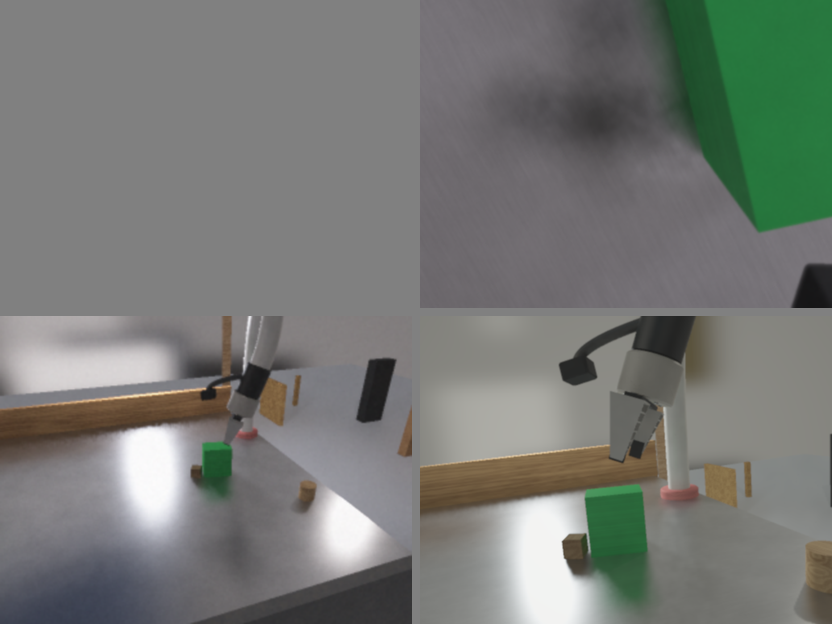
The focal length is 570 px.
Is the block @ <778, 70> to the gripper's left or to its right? right
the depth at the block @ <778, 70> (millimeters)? 151 millimetres
